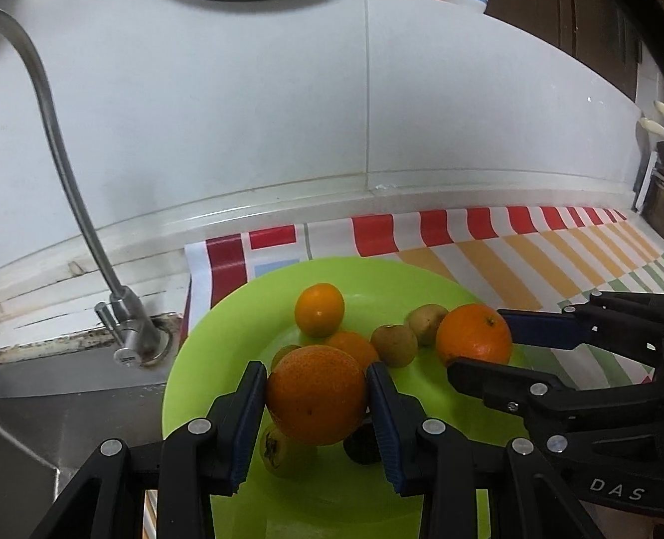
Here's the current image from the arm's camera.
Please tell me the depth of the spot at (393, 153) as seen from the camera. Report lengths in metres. 0.277m.
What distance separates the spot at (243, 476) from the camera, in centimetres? 6.6cm.
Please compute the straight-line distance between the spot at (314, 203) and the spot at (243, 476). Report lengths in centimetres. 23.6cm.
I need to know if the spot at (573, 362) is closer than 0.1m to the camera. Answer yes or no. No.
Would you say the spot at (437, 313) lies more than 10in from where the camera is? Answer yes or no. No.
